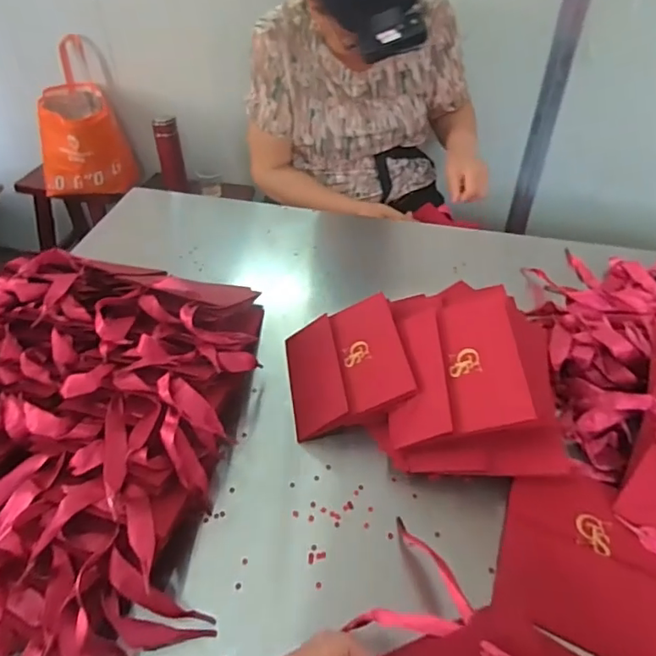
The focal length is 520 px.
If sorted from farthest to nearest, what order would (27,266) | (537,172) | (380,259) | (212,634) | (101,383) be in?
(537,172), (380,259), (27,266), (101,383), (212,634)

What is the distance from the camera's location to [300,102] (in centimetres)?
94.4

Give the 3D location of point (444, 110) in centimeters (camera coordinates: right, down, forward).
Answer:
(25.2, -47.8, 106.9)

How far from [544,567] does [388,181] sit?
2.491 feet

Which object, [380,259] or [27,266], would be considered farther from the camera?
[380,259]

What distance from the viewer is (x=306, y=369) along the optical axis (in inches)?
24.59

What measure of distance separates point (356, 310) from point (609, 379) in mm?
286

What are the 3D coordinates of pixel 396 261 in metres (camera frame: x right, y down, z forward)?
(0.125, -0.131, 0.960)

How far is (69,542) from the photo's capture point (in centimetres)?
45.8

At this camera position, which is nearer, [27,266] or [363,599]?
[363,599]

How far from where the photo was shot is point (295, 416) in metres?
0.598

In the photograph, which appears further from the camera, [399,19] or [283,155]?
[283,155]

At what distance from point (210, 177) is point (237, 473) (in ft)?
3.368

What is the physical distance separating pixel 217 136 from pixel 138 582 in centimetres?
120.1

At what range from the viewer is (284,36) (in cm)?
90.2

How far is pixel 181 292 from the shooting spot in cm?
59.4

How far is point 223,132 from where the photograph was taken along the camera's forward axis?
137.8 centimetres

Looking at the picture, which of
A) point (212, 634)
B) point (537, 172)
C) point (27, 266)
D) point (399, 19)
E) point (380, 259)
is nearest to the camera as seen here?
point (212, 634)

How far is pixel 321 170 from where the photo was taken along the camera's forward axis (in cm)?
105.3

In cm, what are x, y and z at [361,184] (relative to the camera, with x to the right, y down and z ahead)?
(6.8, -31.0, 106.3)

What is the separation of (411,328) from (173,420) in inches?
10.44

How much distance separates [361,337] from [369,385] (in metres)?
0.063

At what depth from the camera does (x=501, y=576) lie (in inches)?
19.43
